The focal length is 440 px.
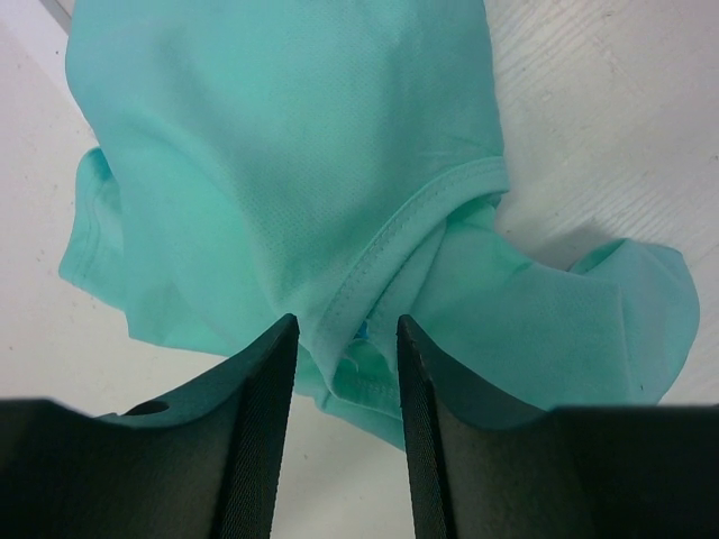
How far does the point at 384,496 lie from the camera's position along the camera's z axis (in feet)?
0.92

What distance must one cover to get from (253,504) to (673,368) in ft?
0.54

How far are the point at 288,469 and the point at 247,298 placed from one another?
0.550 feet

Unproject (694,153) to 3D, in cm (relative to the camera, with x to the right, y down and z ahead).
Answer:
(15.2, -5.6, 20.1)

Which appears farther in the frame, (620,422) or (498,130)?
(498,130)

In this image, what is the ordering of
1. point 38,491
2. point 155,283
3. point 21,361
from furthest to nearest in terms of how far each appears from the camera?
point 21,361
point 155,283
point 38,491

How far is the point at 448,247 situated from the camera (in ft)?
0.60

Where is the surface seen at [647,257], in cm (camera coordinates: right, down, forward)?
(11.6, -0.6, 17.9)

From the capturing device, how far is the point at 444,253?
0.18 meters

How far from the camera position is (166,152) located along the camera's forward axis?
0.566ft

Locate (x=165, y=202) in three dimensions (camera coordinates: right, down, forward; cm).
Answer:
(-8.4, -2.9, 18.1)

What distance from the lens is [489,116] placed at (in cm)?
18.1

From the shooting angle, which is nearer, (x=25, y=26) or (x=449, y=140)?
(x=449, y=140)

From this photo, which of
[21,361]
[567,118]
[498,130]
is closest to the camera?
[498,130]

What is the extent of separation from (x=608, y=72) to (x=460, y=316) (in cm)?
13.9

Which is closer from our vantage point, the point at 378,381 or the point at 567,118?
the point at 378,381

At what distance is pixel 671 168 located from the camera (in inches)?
8.06

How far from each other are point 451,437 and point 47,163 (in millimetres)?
361

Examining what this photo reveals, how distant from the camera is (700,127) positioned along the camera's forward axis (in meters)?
0.20

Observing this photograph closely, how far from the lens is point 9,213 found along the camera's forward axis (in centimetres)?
33.2

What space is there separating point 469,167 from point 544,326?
68 mm

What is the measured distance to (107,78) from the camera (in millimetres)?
176

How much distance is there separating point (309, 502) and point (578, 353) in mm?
224
